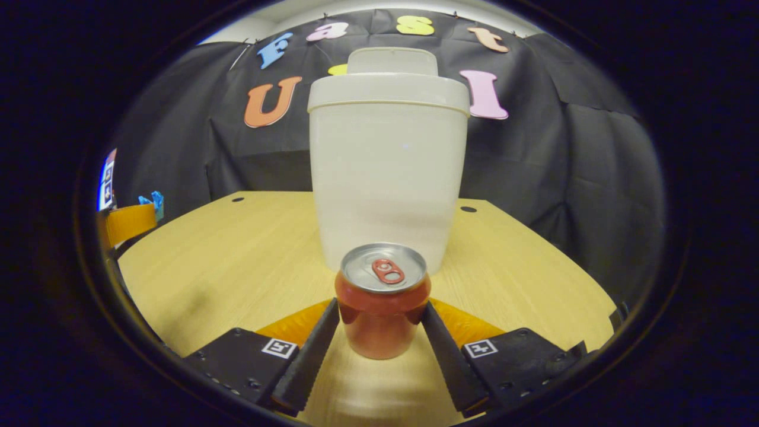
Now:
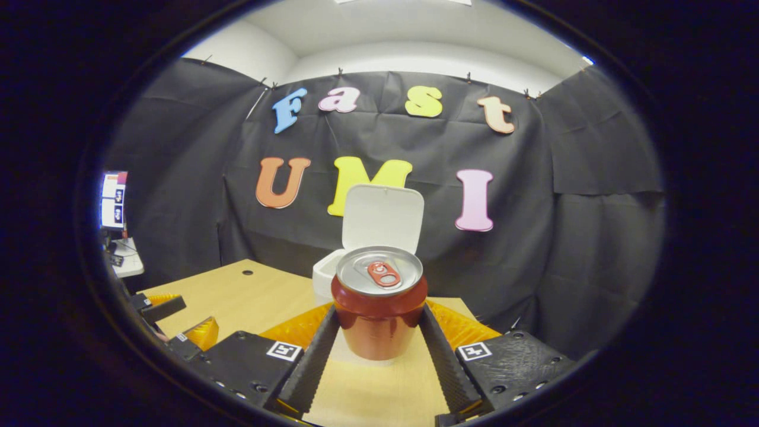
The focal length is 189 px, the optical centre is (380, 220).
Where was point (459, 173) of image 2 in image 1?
[462, 72]
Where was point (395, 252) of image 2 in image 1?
moved
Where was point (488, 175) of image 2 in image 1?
[492, 76]
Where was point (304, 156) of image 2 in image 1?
[294, 75]
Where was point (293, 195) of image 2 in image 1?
[285, 108]
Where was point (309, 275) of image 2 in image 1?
[309, 187]
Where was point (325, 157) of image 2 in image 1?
[317, 72]
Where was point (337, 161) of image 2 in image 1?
[330, 69]
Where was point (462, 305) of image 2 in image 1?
[491, 208]
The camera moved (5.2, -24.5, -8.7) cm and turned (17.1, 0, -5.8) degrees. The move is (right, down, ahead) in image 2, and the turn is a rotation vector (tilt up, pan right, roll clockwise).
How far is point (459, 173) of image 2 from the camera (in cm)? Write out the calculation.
Match in image 1: (462, 72)
Lens distortion: too large to triangulate
Estimated depth ≈ 73.5 cm
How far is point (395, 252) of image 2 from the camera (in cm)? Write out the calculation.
Match in image 1: it moved, so can't triangulate
Estimated depth ≈ 12.6 cm
